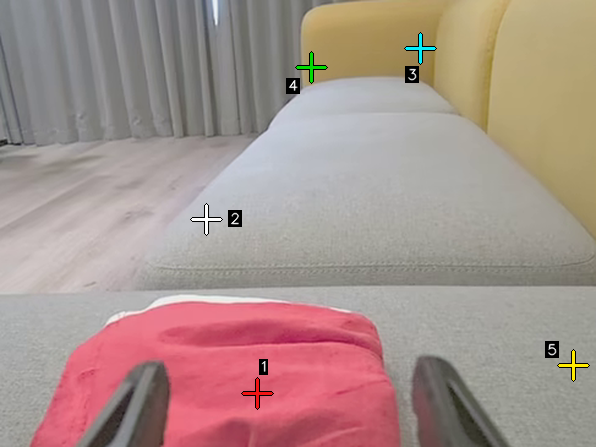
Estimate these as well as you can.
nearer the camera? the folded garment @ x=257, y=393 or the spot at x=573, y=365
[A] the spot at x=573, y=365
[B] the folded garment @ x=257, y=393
[B]
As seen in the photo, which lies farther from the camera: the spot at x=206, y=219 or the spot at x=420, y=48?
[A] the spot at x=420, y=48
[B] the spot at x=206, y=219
[A]
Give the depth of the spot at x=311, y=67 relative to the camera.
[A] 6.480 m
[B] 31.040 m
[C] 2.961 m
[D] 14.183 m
[C]
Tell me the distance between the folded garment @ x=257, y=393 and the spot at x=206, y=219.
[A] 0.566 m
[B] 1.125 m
[A]
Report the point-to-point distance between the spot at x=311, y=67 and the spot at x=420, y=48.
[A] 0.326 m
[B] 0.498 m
[B]
